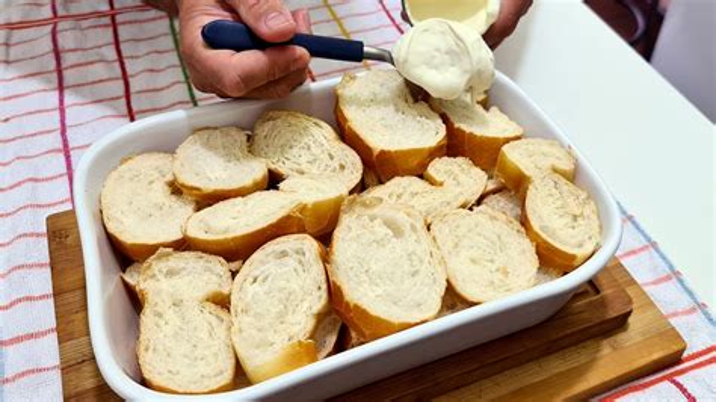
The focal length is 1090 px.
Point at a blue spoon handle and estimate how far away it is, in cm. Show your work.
Pixel: (302, 40)
Endpoints: (201, 32), (363, 52)
Size in the image = √((363 − 201)² + (52 − 32)²) = 163 px
Actual size ≈ 9.0 cm
Distance = focal length × actual size ÷ size in the image = 1090 × 9.0 ÷ 163 = 60.2 cm
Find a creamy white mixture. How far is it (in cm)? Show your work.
Pixel: (444, 59)
Endpoints: (396, 43), (494, 74)
Size in the image = √((494 − 396)² + (74 − 43)²) = 103 px
Actual size ≈ 5.8 cm
Distance = focal length × actual size ÷ size in the image = 1090 × 5.8 ÷ 103 = 61.4 cm
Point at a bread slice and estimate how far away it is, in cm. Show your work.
Pixel: (280, 307)
Endpoints: (260, 381), (296, 235)
Size in the image = √((296 − 260)² + (381 − 235)²) = 150 px
Actual size ≈ 7.5 cm
Distance = focal length × actual size ÷ size in the image = 1090 × 7.5 ÷ 150 = 54.5 cm
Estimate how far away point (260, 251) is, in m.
0.557
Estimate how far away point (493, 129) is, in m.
0.625
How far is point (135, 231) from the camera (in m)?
0.577
